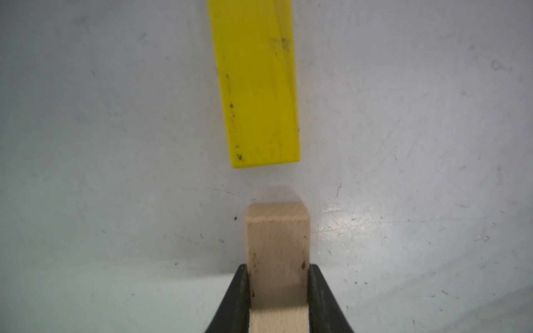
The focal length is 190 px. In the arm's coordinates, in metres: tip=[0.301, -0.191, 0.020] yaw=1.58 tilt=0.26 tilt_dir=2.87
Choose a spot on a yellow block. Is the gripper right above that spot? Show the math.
Yellow block: pixel (250, 24)
Going straight down, the gripper lands at: (276, 273)
Gap right in the image ≈ -0.008 m
Gap up in the image ≈ 0.099 m
Image right, in the arm's axes = (cos(yaw), sin(yaw)) = (cos(1.58), sin(1.58)) = (-0.009, 1.000)
Image up, in the arm's axes = (-sin(yaw), cos(yaw)) = (-1.000, -0.009)
Move = gap right * image right + gap up * image up = -0.008 * (-0.009, 1.000) + 0.099 * (-1.000, -0.009) = (-0.099, -0.009) m
Target = tip + move = (0.301, -0.191) + (-0.099, -0.009) = (0.202, -0.200) m
Length of the move = sqrt((-0.099)^2 + (-0.009)^2) = 0.099 m
Lined up (within 0.02 m)? 0.099 >= 0.02, so no
